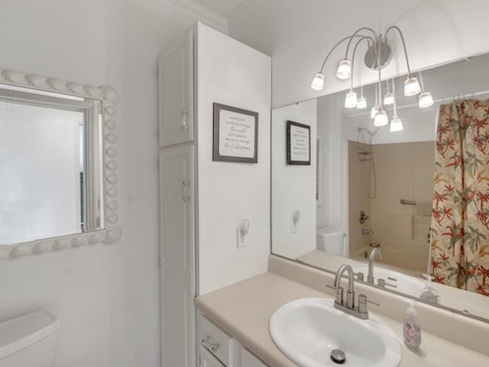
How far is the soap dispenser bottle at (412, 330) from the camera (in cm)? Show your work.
Opposite edges: (412, 303), (412, 350)
True size ≈ 16.3 cm
Size in pixels = 350 - 303 = 47 px
Focal length ≈ 250 px
Depth = focal length * true size / size in pixels = 250 * 16.3 / 47 = 86.7 cm
